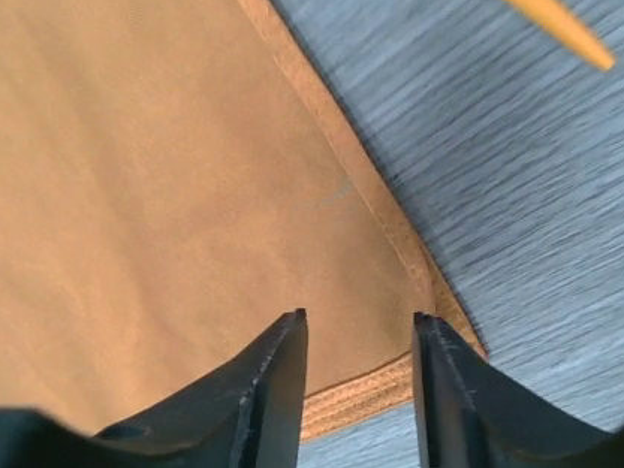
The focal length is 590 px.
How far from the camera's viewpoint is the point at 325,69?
15.8 cm

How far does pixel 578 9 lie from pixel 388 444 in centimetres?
14.3

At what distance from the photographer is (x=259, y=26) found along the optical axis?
0.530ft

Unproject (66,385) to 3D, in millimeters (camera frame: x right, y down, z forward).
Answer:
(-102, 63, 252)

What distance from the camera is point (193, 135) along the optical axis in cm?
18.3

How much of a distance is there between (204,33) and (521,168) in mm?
95

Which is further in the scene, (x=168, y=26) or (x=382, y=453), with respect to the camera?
(x=382, y=453)

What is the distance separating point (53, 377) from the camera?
254 mm

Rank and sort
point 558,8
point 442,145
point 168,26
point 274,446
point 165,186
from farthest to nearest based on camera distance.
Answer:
point 165,186 > point 168,26 > point 442,145 > point 558,8 > point 274,446

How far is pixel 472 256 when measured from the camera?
0.520ft

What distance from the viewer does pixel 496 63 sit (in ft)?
0.457

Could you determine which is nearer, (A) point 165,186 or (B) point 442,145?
(B) point 442,145

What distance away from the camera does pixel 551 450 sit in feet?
0.208

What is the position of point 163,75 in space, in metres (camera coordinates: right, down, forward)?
(-0.043, -0.047, 0.180)

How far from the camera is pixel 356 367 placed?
0.187 metres

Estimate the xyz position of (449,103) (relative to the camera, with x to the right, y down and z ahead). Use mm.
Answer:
(35, -33, 147)

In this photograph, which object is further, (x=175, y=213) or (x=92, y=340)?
(x=92, y=340)

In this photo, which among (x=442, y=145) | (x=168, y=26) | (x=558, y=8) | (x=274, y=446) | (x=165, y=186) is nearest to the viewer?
(x=274, y=446)

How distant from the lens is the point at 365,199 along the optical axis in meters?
0.166

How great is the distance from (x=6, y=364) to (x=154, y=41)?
16.6 cm

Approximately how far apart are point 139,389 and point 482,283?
145 millimetres

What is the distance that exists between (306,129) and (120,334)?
0.115 meters

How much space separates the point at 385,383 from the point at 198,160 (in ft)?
0.299
